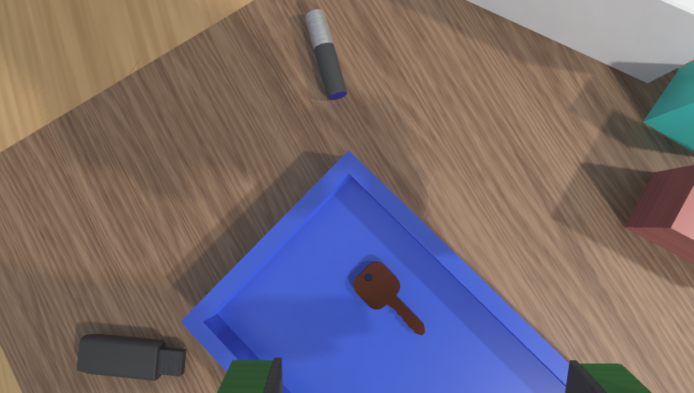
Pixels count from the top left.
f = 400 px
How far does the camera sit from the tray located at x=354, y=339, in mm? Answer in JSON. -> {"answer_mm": 193}
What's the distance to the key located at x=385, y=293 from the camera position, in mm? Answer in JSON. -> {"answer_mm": 190}
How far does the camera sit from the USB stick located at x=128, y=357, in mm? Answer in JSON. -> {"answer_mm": 195}
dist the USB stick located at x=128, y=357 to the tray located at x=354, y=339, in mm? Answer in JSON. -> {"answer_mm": 111}
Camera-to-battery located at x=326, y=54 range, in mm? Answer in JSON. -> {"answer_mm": 196}
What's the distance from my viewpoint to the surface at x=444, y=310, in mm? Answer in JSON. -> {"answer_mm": 191}
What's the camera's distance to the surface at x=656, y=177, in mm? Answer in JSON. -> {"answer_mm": 187}
